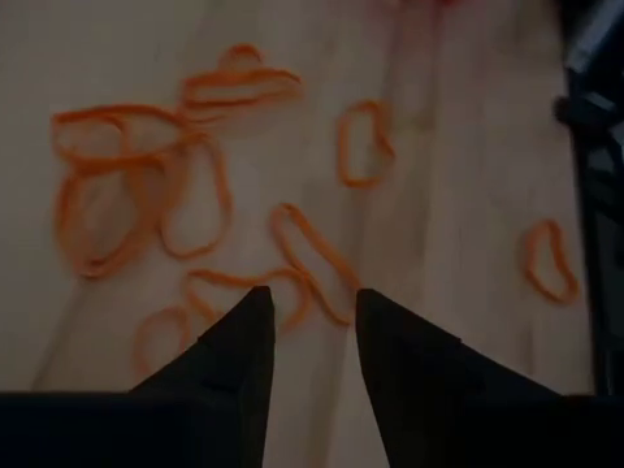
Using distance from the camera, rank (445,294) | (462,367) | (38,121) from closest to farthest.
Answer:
1. (462,367)
2. (38,121)
3. (445,294)

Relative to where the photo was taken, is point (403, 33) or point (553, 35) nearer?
point (403, 33)

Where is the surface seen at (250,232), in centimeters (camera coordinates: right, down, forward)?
(-3.4, -0.1, 23.0)

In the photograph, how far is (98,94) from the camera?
0.722 ft

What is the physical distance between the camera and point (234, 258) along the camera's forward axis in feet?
0.726

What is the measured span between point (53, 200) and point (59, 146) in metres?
0.030

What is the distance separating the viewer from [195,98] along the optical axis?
0.805ft

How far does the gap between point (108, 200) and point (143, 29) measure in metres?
0.116

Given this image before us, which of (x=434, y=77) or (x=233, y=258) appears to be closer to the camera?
(x=233, y=258)

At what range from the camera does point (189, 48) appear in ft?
0.840

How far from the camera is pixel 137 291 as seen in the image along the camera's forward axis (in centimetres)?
19.4

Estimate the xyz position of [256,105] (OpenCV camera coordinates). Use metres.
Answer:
(-0.035, -0.080, 0.263)

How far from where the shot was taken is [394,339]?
0.263 feet

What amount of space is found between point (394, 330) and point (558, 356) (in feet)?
0.888

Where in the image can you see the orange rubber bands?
[143,182]

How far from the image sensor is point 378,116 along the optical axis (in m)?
0.306

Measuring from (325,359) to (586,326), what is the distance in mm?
216

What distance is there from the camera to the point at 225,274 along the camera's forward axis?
8.49 inches
